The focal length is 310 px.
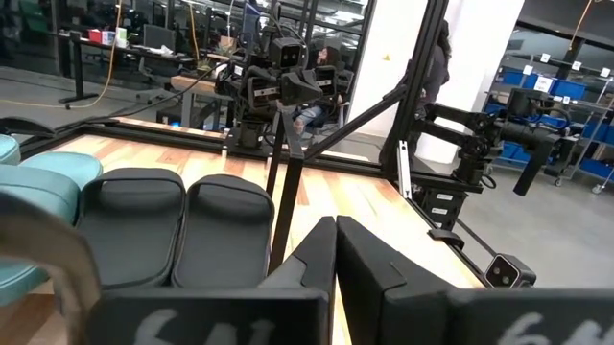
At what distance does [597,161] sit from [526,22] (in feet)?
7.617

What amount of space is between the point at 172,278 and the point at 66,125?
2.115 feet

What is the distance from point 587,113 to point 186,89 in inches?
206.07

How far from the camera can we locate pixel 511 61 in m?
4.264

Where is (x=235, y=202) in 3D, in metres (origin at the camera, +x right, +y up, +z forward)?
(-0.080, -0.030, 0.336)

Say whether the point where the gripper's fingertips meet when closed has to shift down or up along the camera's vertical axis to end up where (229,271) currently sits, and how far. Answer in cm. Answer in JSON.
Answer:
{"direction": "down", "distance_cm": 5.9}

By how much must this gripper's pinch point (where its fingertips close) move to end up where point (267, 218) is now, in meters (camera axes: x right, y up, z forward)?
(-0.056, -0.029, 0.230)

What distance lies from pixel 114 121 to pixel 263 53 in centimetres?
44.8

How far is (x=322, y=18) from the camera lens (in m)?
4.306

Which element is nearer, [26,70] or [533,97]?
[533,97]

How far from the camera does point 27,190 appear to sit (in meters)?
0.257

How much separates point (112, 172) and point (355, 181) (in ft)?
1.783

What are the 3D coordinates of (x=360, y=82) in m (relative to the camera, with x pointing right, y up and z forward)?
(0.720, 1.306, 4.387)

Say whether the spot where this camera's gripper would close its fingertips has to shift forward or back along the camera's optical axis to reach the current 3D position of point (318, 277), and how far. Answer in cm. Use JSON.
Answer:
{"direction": "back", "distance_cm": 4.6}

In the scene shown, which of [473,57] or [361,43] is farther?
[361,43]

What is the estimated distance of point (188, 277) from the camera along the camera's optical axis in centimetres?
23.8

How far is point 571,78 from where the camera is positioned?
423.4 cm

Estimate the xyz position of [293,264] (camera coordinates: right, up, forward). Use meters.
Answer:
(-0.004, -0.020, 0.069)

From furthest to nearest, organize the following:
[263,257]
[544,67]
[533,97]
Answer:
[544,67], [533,97], [263,257]

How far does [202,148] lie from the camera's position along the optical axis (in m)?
0.762

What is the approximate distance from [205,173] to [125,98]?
4.373 metres

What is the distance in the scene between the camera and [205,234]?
0.971ft

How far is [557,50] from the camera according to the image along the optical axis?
418.5cm

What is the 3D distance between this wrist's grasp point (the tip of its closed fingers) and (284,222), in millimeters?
131

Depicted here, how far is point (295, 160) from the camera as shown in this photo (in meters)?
0.227

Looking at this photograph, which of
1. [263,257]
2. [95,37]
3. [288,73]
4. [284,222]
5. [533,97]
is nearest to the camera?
[284,222]

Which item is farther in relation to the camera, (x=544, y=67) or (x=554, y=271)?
(x=544, y=67)
